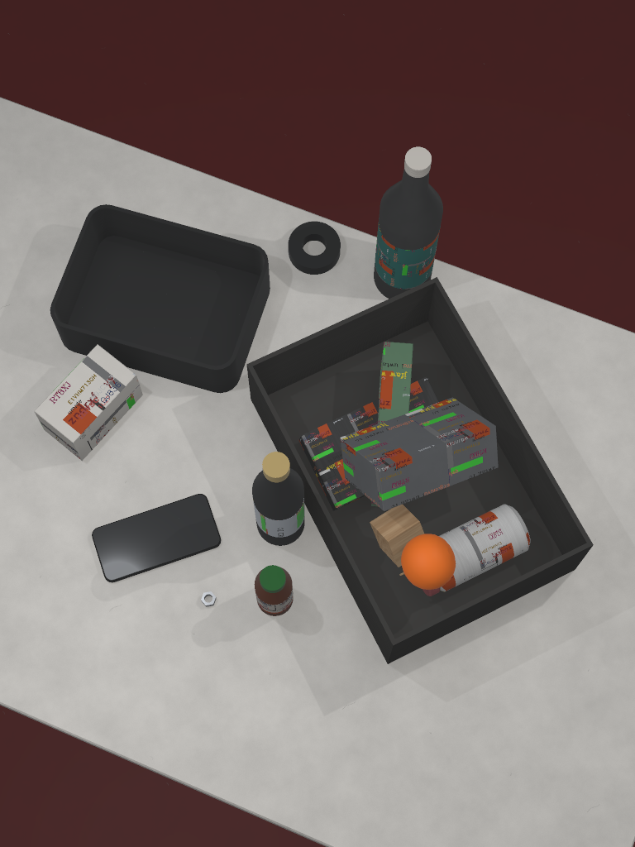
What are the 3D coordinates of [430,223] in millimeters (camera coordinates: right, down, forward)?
(134, -237, 1648)

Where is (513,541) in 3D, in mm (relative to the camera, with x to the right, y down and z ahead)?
(234, 141, 1657)

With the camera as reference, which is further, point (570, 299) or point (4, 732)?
point (570, 299)

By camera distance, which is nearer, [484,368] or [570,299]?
[484,368]

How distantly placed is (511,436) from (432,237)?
0.851 ft

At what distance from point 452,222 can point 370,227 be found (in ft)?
0.55

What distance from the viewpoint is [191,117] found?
2.87 m

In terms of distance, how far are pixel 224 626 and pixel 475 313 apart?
0.53m

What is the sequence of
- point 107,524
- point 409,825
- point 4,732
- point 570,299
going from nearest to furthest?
point 409,825
point 107,524
point 4,732
point 570,299

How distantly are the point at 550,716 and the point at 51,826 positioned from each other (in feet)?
3.62

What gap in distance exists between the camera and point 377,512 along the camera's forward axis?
172.7 centimetres

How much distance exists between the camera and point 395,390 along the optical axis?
66.26 inches

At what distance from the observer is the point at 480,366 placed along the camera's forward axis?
5.513ft

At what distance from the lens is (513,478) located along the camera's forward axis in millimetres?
1743

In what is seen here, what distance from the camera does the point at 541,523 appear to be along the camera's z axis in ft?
5.65

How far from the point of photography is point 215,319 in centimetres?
181.6

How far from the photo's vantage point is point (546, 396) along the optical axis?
70.22 inches
